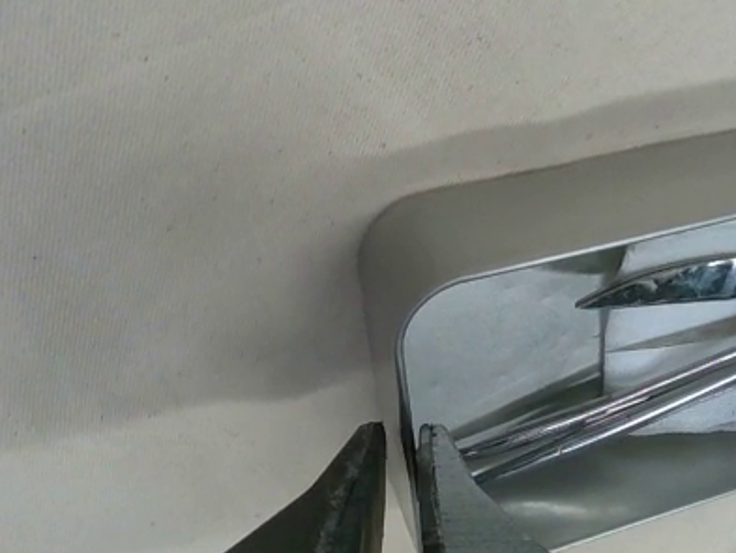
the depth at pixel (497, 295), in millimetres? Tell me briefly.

152 mm from the camera.

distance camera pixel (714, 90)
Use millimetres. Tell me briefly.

Approximately 144 mm.

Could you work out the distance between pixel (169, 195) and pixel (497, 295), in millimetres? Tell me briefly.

Estimated: 67 mm.

